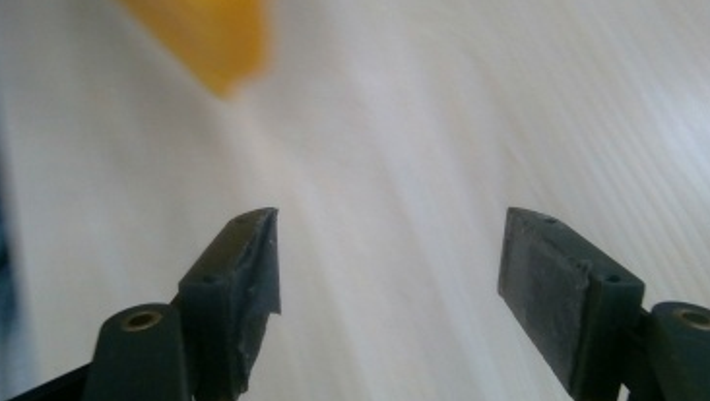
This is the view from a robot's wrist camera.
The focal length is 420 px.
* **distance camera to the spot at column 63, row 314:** 0.195 meters
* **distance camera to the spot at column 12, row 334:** 0.232 meters
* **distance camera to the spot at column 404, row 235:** 0.224 meters
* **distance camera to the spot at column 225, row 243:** 0.082 meters
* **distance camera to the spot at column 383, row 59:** 0.257 meters
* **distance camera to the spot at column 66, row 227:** 0.208 meters
